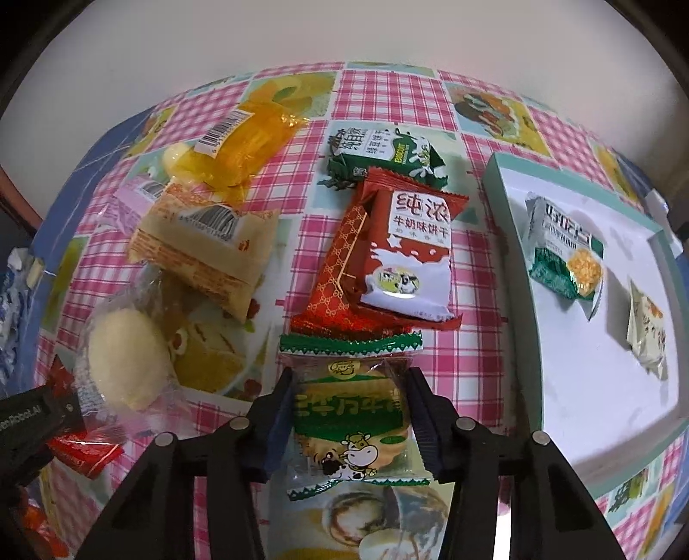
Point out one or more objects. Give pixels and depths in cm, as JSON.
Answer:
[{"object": "cartoon cow", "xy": [361, 454], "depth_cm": 9.2}]

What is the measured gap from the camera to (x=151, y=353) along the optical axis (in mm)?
103

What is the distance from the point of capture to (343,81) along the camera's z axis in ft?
0.735

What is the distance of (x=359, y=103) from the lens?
20.9 cm

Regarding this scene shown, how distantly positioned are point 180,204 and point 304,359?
0.354ft

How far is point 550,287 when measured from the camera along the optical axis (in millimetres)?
134

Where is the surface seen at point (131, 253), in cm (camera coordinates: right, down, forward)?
(-13.6, -3.2, 12.3)

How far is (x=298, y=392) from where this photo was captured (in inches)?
3.99

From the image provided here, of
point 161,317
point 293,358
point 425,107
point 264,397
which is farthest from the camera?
point 425,107

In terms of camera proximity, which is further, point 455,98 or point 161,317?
point 455,98

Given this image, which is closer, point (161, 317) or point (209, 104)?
point (161, 317)

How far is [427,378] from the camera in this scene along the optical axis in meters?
0.124

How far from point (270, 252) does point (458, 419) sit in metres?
0.131

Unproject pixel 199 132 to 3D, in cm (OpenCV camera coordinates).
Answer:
(-16.7, -19.2, 21.6)

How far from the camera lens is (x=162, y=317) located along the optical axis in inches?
5.44

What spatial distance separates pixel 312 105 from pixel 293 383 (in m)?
0.256

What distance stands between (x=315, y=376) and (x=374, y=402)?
0.026m

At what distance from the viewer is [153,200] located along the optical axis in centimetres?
13.5
